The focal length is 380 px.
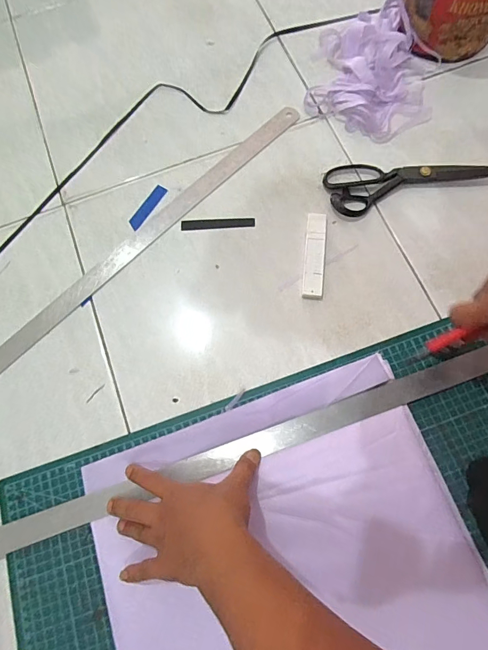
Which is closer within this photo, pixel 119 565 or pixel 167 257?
pixel 119 565

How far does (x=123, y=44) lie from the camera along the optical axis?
60.0cm

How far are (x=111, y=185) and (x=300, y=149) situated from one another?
0.899 ft

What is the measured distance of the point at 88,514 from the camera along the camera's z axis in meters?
0.411

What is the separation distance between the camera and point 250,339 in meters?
0.467

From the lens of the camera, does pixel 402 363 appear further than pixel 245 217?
No

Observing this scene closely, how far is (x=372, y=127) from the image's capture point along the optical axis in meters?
0.541

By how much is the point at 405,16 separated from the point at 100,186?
51.0 cm

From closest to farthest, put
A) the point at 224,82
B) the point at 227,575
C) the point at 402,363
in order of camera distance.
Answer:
the point at 227,575 < the point at 402,363 < the point at 224,82

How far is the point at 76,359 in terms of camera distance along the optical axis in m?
0.473

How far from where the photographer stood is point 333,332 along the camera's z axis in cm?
46.9

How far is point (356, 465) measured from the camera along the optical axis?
41.3 centimetres

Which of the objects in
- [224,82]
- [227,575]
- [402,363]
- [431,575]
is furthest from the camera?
[224,82]

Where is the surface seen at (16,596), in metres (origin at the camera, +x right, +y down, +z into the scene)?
(-0.242, 0.289, 0.402)

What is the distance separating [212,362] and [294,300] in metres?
0.129

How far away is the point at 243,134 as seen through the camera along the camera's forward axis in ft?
1.834

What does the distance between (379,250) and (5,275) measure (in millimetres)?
492

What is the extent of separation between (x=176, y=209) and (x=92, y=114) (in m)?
0.211

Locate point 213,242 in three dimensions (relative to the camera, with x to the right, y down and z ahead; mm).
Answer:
(-40, -111, 509)

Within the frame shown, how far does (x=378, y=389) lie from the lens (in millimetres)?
436

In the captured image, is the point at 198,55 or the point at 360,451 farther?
the point at 198,55

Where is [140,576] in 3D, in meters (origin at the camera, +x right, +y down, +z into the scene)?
(-0.098, 0.239, 0.359)

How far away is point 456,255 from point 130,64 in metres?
0.558
